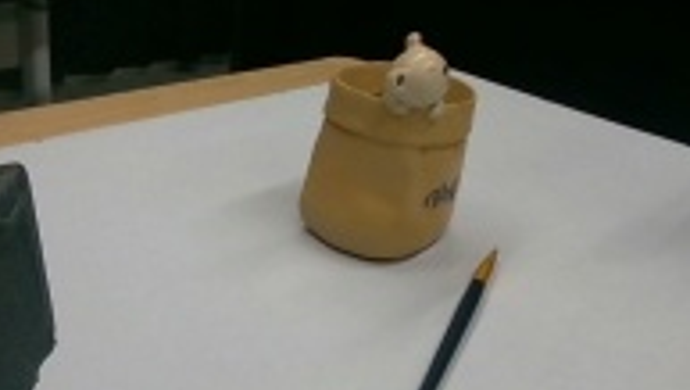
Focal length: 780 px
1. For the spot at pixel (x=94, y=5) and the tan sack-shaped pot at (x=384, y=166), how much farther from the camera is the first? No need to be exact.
about 209 cm
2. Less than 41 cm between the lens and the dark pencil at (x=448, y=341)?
yes
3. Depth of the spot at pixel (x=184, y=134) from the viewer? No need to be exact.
about 50 cm
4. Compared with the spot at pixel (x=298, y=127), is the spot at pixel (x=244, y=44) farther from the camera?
yes
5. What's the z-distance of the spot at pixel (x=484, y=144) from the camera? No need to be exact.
about 56 cm
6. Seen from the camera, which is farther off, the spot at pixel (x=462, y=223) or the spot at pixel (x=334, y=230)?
the spot at pixel (x=462, y=223)
